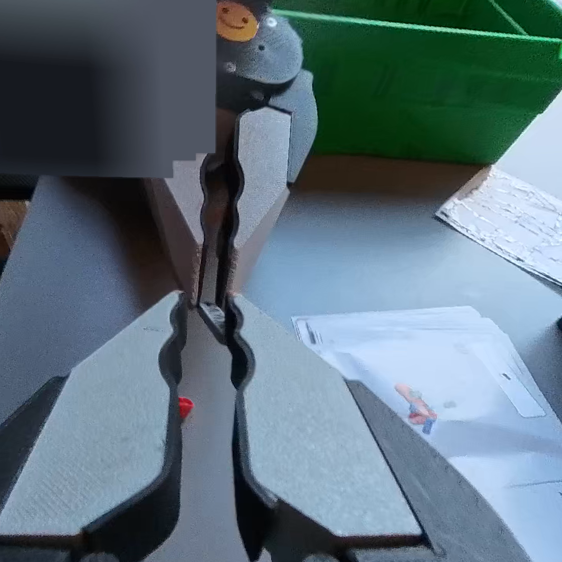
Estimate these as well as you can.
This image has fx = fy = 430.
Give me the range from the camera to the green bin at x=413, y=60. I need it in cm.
roughly 34.7 centimeters
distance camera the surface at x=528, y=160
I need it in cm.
roughly 46.3 centimeters
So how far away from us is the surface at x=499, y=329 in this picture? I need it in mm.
roughly 303 millimeters
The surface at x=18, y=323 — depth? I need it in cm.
roughly 21.9 centimeters
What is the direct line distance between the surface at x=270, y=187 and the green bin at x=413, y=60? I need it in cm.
roughly 21.1 centimeters
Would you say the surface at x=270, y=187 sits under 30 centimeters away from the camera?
yes
